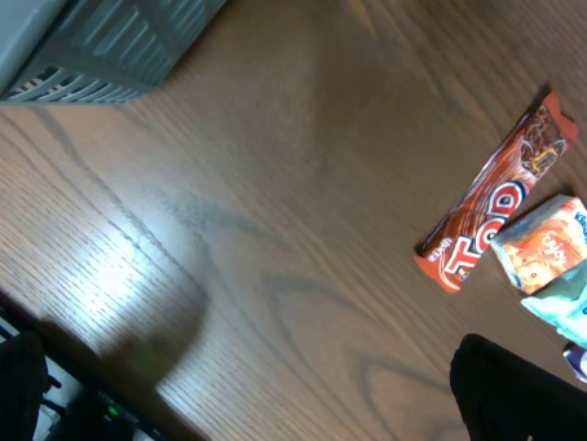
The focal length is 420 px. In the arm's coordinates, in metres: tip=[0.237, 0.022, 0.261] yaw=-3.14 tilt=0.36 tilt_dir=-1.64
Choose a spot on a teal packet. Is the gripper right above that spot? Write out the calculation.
Teal packet: pixel (582, 303)
Spot straight below the gripper: (237, 217)
Offset right in the image ≈ 0.280 m
Offset up in the image ≈ -0.063 m
Image right, in the arm's axes = (cos(yaw), sin(yaw)) = (cos(-3.14), sin(-3.14)) = (-1.000, -0.002)
Image up, in the arm's axes = (-sin(yaw), cos(yaw)) = (0.002, -1.000)
Move = offset right * image right + offset up * image up = 0.280 * (-1.000, -0.002) + (-0.063) * (0.002, -1.000) = (-0.280, 0.062) m
Target = tip + move = (0.237, 0.022) + (-0.280, 0.062) = (-0.043, 0.084) m
Distance to move = sqrt((-0.280)^2 + 0.062^2) = 0.287 m
Lined up (within 0.02 m)? 0.287 >= 0.02, so no
